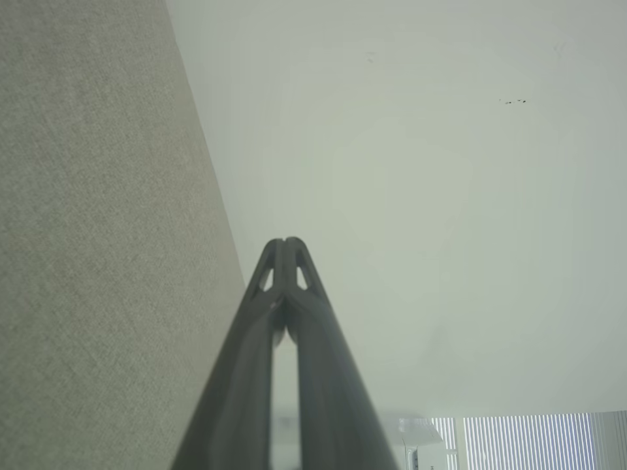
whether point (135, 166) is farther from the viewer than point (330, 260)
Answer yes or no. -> no
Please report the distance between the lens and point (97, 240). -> 19.3 centimetres
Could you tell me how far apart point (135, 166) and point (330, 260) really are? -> 60.2 centimetres
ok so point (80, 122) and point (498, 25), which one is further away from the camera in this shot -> point (498, 25)
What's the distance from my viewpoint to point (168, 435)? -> 26.0 centimetres
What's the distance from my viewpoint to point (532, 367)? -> 99.1 centimetres
